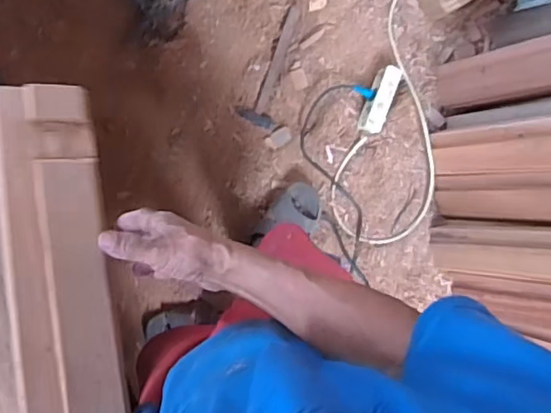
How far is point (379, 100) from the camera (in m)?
1.349
